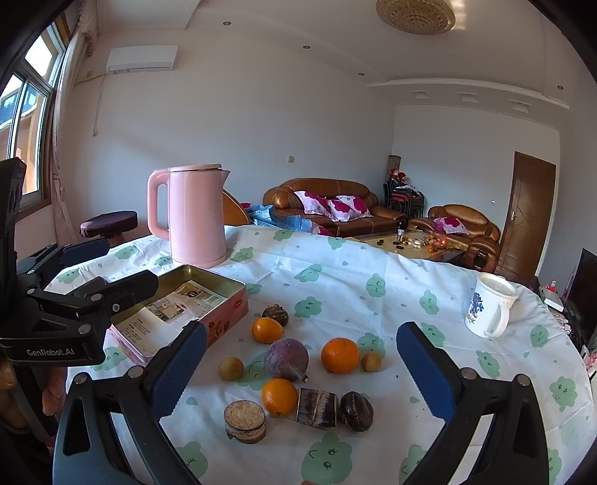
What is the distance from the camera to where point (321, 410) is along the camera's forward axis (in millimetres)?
171

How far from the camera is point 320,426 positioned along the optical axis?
0.171 m

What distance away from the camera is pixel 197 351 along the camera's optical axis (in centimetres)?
9.4

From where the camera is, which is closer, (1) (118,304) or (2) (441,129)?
(1) (118,304)

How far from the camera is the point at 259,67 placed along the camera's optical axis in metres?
2.134

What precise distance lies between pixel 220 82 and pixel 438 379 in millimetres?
2979

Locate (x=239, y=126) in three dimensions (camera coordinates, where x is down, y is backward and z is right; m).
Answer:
(-1.555, -2.339, -0.735)

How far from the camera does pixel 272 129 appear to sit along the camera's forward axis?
260.1cm

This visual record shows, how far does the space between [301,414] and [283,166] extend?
10.007 ft

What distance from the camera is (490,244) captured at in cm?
243.3

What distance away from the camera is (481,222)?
2.767m

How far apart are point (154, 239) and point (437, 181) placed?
4458mm

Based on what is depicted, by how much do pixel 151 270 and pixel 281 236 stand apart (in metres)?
0.325

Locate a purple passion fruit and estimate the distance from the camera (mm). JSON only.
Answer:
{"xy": [286, 359], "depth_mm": 216}

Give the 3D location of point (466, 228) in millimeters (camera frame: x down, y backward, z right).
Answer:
(-429, -2812, 2509)

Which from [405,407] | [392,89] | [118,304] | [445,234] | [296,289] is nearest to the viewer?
[118,304]

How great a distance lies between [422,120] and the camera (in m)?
3.488

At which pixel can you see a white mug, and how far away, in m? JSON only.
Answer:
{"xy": [489, 311], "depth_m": 0.287}

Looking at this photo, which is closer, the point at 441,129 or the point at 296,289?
the point at 296,289
